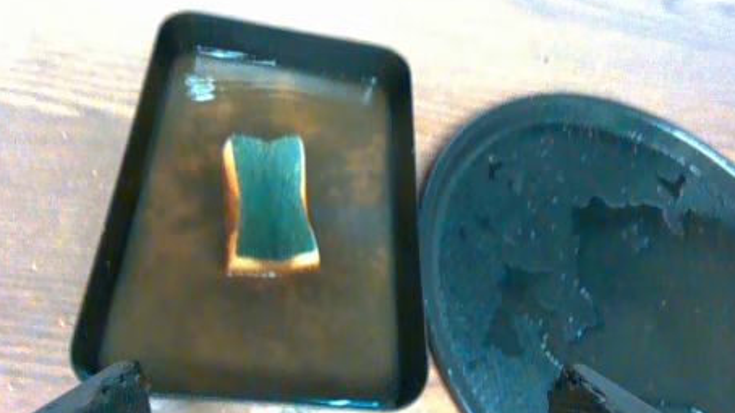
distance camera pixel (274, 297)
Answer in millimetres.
328 mm

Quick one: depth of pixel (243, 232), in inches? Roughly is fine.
12 in

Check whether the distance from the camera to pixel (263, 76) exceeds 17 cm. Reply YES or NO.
YES

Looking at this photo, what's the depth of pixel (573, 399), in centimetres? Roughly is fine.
9 cm

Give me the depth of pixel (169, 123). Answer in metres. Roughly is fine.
0.37 m

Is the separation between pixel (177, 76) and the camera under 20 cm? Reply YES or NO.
NO

